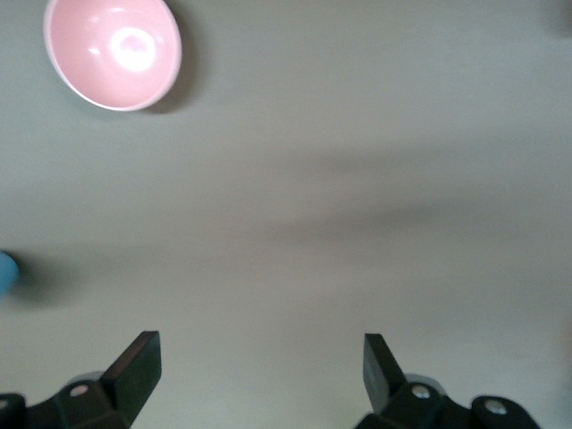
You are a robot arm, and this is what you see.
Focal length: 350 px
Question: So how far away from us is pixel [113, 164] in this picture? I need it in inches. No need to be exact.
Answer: Around 18 inches

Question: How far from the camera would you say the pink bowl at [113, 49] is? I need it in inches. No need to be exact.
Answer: Around 16 inches

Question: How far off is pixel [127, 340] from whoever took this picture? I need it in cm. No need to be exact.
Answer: Around 53 centimeters

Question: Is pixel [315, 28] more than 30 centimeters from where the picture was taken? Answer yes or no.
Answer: Yes

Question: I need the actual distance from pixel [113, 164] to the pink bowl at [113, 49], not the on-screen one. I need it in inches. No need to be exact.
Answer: Around 5 inches

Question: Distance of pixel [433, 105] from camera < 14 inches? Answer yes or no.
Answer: No

